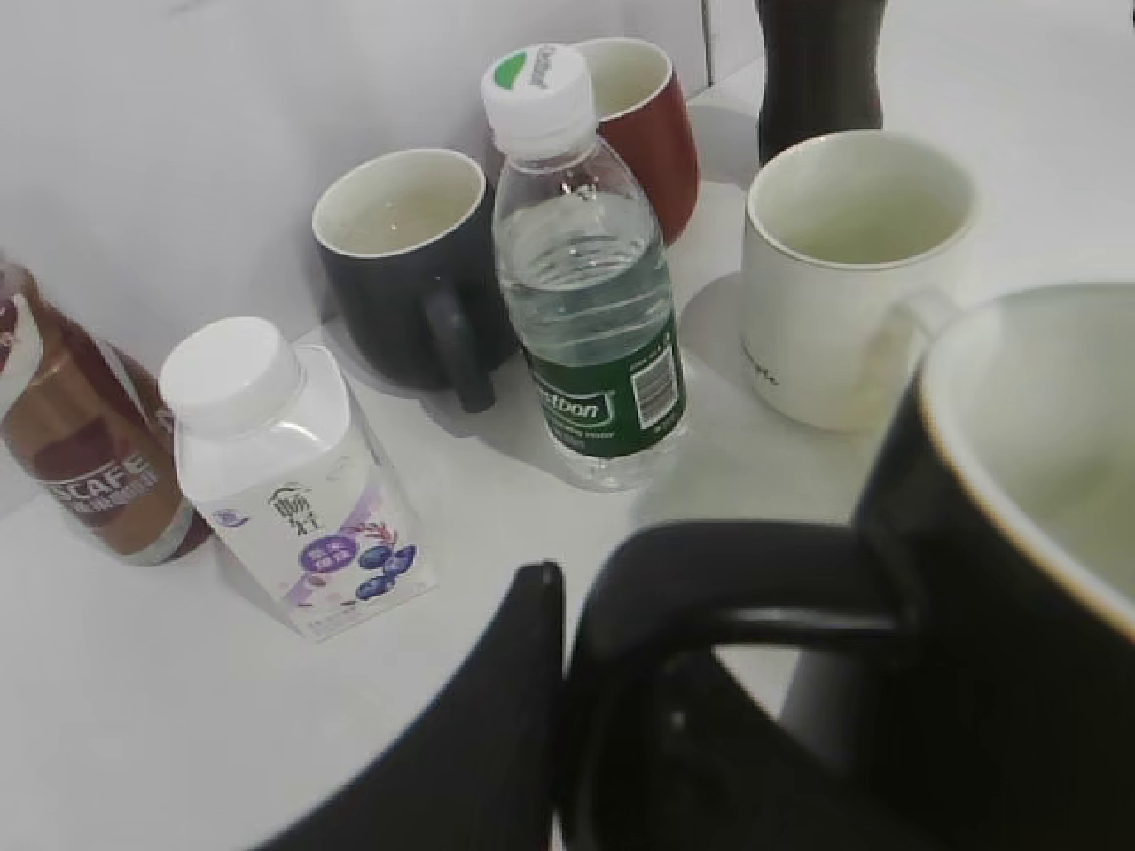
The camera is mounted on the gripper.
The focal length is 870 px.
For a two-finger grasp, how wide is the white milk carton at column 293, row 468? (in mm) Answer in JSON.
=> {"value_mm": 58}
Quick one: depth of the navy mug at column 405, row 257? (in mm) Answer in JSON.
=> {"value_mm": 353}
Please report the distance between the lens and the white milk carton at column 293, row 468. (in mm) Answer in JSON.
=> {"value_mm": 276}
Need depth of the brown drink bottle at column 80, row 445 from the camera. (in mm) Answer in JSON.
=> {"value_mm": 323}
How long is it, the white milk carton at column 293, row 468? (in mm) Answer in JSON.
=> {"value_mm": 125}
